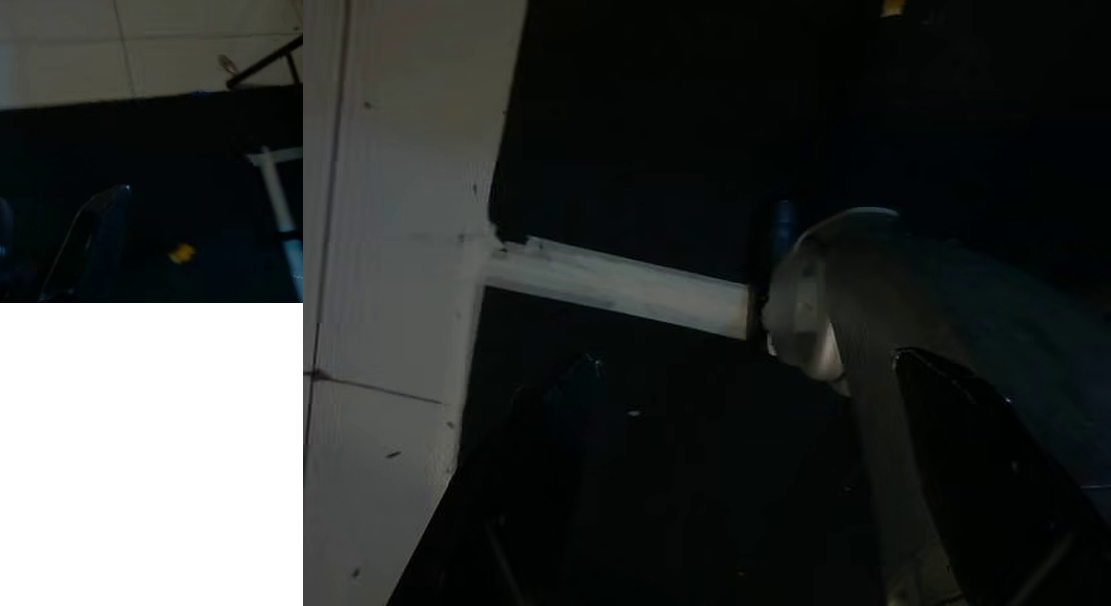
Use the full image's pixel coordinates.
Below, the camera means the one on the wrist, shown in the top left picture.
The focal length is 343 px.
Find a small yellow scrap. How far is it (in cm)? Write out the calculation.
Position in the image: (180, 252)
Edge pixels: (173, 262), (191, 245)
Apparent size = sqrt((191 - 173)^2 + (262 - 245)^2) = 25 px
True size ≈ 4.9 cm
Depth = focal length * true size / apparent size = 343 * 4.9 / 25 = 67.2 cm
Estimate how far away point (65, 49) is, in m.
0.91
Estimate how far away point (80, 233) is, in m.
0.08
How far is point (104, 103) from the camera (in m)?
0.85
